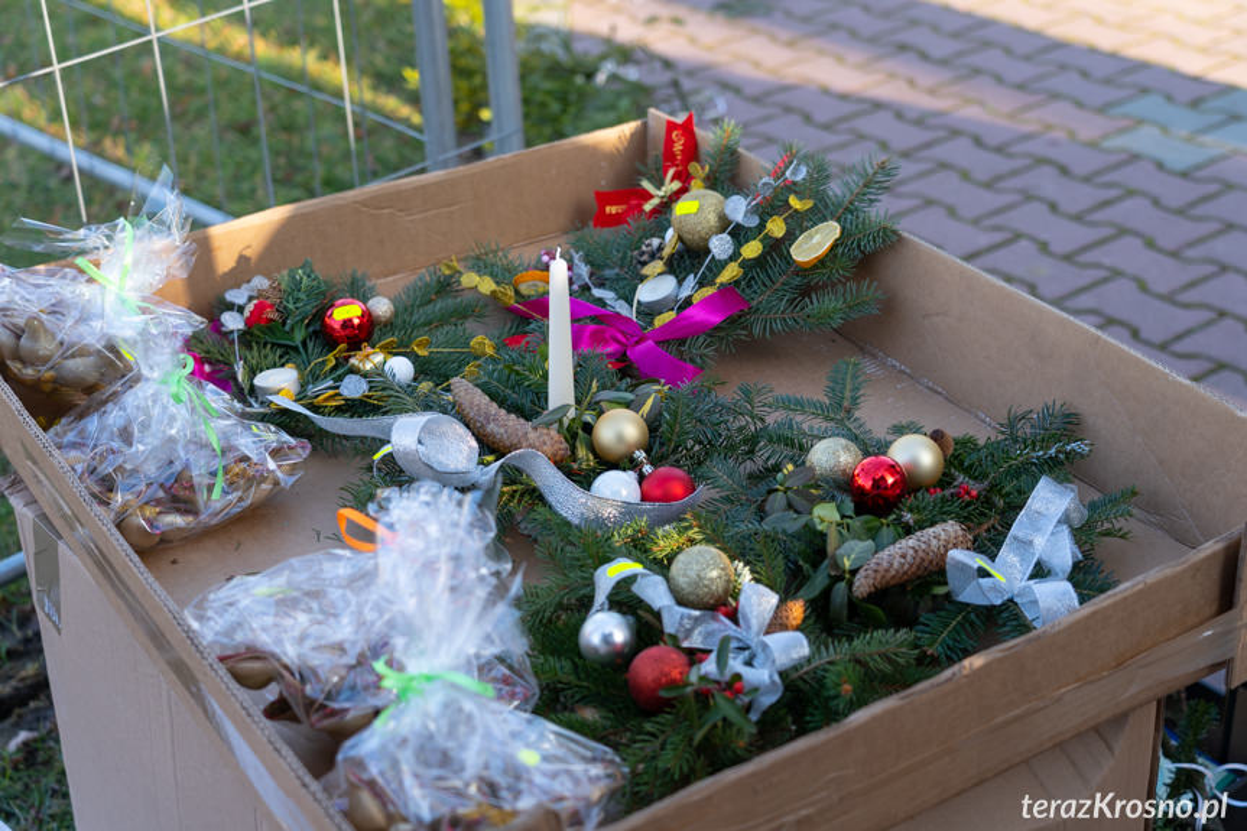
d(the white candle located at (559, 338), the green ribbon tie located at (204, 409)):
0.34 m
the pink ribbon bow located at (639, 338)–the silver ribbon bow located at (464, 466) distance:
0.32 m
more remote of the white ribbon located at (714, 629) and the white candle:
the white candle
estimated depth of the silver ribbon bow located at (464, 466):
1.75 m
the green ribbon tie located at (204, 409) observed depth:
1.82 m
